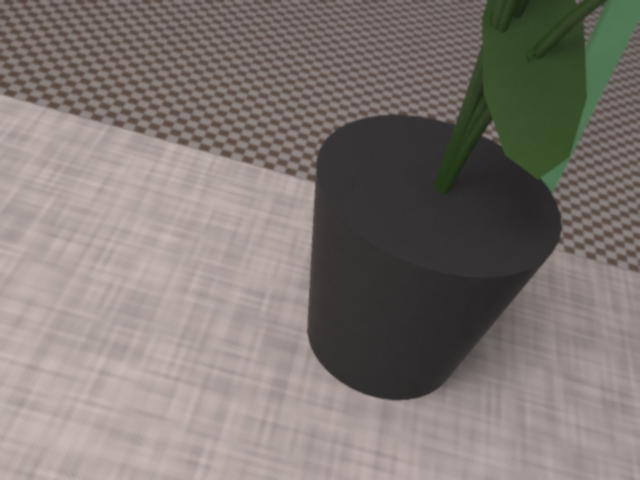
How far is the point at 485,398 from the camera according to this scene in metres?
0.322

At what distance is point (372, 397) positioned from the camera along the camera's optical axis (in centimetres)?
31.0

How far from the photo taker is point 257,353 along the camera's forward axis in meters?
0.314

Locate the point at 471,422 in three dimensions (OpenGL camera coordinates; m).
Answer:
(0.054, -0.065, -0.312)

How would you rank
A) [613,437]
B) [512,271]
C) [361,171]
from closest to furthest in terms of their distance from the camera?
[512,271], [361,171], [613,437]

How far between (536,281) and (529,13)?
0.162 meters

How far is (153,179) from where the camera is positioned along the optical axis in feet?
1.229

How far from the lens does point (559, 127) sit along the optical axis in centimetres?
24.1

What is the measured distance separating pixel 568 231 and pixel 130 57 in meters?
1.097

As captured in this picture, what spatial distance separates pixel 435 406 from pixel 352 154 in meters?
0.097

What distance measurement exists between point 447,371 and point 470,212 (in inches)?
2.43

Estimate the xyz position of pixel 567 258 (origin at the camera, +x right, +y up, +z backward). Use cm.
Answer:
(11.2, -0.8, -39.6)

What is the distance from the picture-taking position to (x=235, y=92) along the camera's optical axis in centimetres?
206.5

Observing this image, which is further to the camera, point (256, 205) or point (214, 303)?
point (256, 205)

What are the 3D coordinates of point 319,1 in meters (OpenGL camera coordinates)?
(-0.001, 0.690, -2.519)

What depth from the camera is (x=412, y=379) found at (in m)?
0.301

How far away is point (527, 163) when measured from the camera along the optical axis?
238 mm

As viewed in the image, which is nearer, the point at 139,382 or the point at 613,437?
the point at 139,382

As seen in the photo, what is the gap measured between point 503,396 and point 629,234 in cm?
177.1

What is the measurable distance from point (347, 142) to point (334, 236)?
3.9 centimetres

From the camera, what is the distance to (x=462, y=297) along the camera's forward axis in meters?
0.263

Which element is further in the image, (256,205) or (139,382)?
(256,205)

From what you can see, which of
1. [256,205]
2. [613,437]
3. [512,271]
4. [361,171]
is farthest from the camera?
[256,205]
